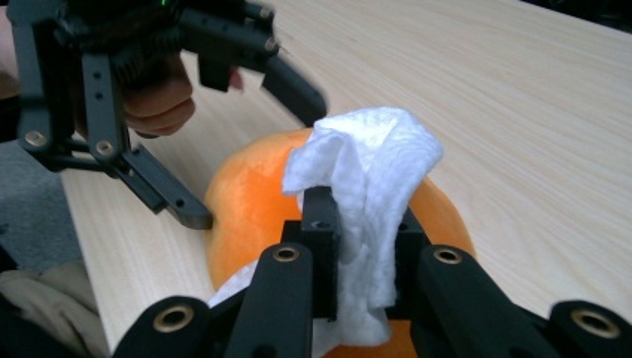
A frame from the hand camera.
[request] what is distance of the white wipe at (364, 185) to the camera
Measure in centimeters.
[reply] 8.3 cm
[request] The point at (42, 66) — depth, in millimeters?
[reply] 131 mm
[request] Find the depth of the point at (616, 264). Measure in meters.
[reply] 0.202 m
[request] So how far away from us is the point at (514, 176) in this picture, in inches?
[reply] 9.9 in
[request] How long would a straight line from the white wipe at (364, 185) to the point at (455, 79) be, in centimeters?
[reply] 30.7 cm
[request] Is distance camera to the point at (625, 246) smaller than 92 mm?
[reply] No
